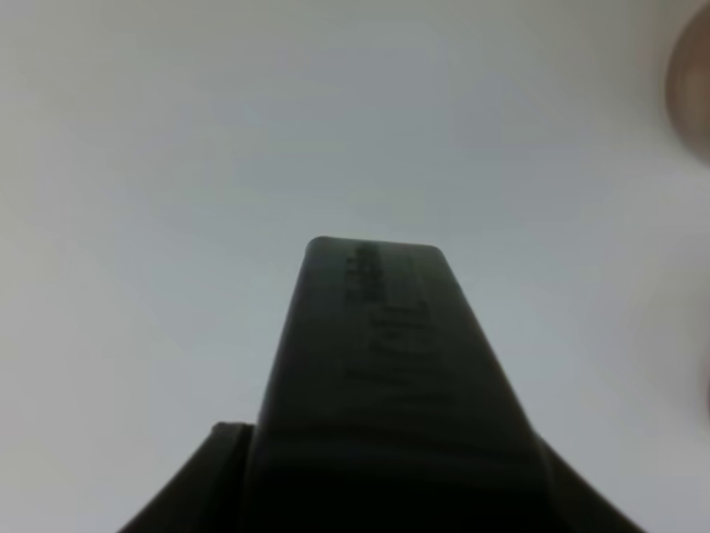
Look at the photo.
the spot at (45, 350) range from camera:
31.5 centimeters
the spot at (60, 330) observed depth:
31.2 centimeters
the spot at (532, 174) to the spot at (415, 96) straight line:
5.3 centimeters
the spot at (124, 224) depth:
29.7 centimeters
the spot at (40, 63) z-depth:
28.0 centimeters
depth to the spot at (415, 96):
27.3 centimeters
the spot at (532, 174) camera distance:
27.9 centimeters
